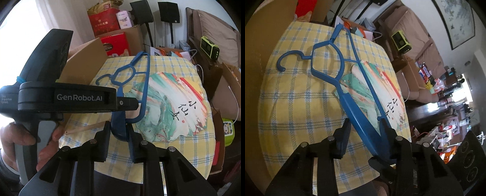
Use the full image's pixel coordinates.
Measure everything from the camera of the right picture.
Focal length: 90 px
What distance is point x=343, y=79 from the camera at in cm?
17.6 cm
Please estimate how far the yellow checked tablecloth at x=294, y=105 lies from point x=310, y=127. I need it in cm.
4.1 cm
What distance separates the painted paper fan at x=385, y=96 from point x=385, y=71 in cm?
9.4 cm
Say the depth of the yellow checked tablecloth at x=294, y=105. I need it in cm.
11.0 cm
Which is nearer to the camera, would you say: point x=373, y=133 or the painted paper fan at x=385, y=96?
Point x=373, y=133
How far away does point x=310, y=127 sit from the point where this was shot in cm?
11.4 cm
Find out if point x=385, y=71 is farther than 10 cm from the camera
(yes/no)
Yes
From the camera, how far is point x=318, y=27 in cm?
18.3 cm
